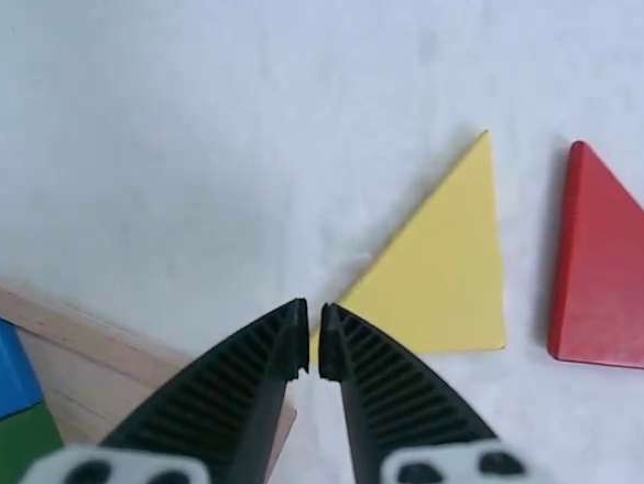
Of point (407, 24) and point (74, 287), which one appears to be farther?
point (74, 287)

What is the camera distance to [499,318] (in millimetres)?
165

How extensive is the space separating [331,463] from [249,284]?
7.1 cm

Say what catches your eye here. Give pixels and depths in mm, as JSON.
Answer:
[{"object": "red triangle", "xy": [611, 272], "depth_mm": 156}, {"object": "yellow triangle", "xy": [446, 272], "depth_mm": 165}]

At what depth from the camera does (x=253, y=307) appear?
18.1 cm

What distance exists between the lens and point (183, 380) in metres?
0.097

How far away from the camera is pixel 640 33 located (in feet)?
0.506

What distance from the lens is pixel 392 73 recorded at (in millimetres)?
165

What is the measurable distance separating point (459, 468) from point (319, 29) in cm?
14.0

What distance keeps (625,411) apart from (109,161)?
19.8 cm

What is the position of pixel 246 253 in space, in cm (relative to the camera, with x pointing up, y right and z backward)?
(-0.4, -2.7, -17.9)

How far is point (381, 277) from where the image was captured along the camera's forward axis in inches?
6.58

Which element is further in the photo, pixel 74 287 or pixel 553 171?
pixel 74 287

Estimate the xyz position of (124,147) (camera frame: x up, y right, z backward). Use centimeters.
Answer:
(3.4, -7.1, -18.0)

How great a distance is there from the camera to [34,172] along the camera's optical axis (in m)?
0.186

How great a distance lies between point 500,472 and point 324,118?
0.123 metres

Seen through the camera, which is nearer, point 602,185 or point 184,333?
point 602,185

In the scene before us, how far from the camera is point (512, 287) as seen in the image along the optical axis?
0.168 meters
